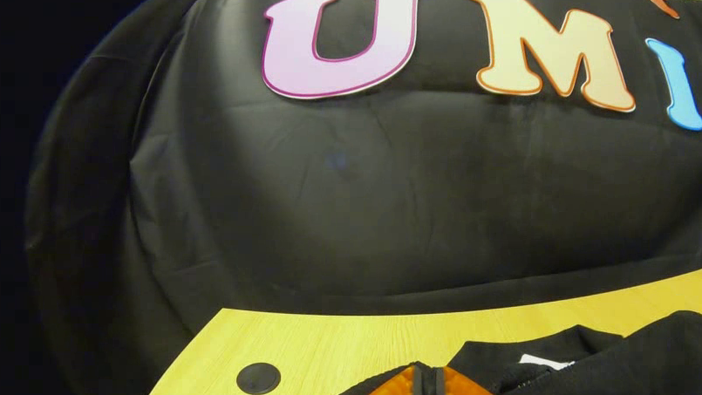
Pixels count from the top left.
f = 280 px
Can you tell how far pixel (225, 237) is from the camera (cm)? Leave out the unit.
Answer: 45
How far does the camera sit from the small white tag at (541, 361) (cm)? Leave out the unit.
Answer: 17
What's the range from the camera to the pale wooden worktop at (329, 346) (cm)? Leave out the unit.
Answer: 25
